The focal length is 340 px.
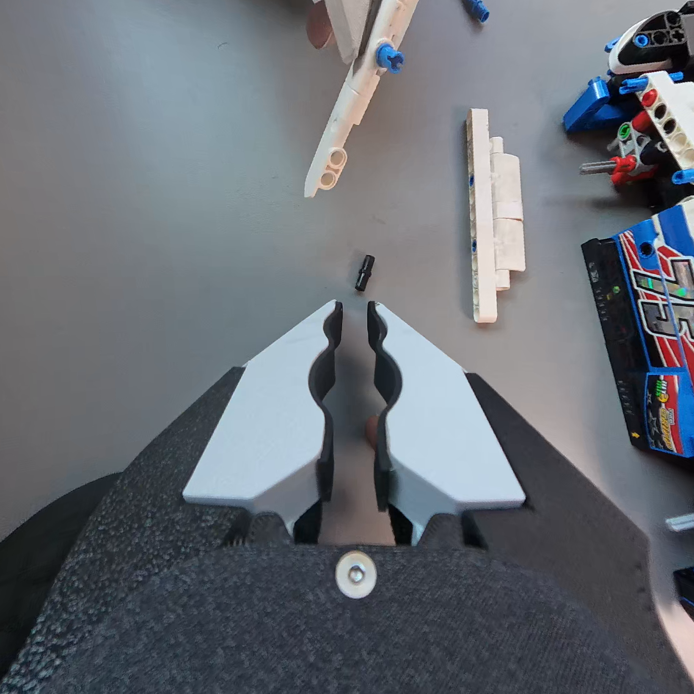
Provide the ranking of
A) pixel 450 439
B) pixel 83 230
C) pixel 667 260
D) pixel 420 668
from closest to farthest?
1. pixel 420 668
2. pixel 450 439
3. pixel 667 260
4. pixel 83 230

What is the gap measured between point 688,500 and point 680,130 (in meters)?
0.16

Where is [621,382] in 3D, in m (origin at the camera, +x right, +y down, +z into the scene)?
(0.127, 0.016, 0.153)

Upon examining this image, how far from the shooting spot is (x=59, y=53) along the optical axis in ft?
0.53

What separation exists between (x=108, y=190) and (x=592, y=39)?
0.827ft

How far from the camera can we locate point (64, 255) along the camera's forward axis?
0.15m

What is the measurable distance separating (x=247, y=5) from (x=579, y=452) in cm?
26.7

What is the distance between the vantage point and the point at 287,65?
163 mm

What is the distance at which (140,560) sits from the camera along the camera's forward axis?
0.187 feet

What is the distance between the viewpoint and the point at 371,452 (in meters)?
0.15

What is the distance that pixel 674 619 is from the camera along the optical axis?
14.9cm

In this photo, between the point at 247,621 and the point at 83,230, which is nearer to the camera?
the point at 247,621

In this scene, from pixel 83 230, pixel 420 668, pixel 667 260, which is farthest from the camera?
pixel 83 230

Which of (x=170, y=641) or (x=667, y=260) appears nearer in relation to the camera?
(x=170, y=641)

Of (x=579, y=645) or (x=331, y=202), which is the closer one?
(x=579, y=645)

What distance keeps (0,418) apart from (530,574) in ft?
0.65

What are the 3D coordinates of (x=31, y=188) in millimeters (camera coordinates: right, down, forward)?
(-141, -72, 156)

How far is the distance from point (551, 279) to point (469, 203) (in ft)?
0.18

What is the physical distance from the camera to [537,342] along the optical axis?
0.513ft

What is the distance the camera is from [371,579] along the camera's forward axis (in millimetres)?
52

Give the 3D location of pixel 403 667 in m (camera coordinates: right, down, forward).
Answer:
(0.007, 0.039, 0.042)

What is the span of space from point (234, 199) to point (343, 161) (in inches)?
2.53

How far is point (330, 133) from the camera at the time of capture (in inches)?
4.50
